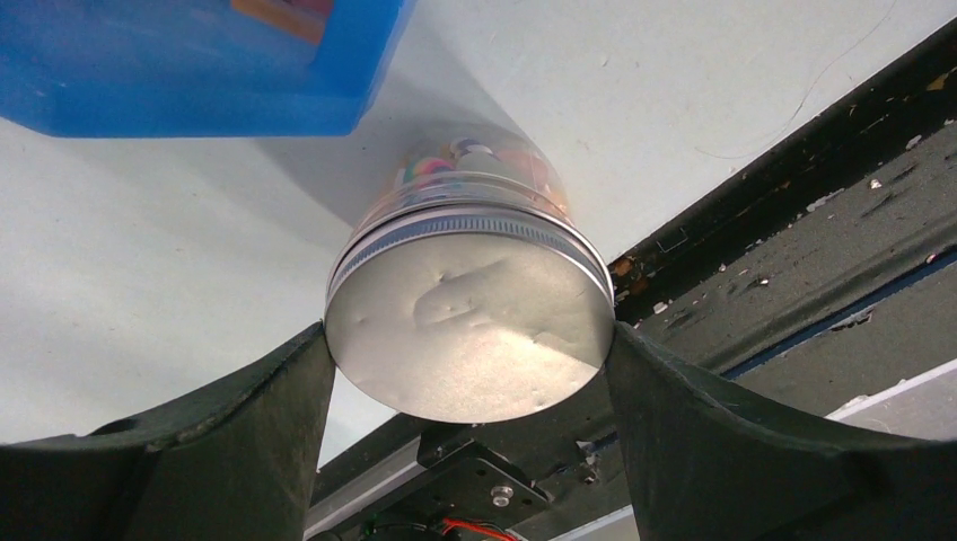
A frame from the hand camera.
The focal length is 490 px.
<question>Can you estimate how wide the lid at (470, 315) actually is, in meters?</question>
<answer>0.076 m</answer>
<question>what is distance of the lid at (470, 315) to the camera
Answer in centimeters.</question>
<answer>12.9 cm</answer>
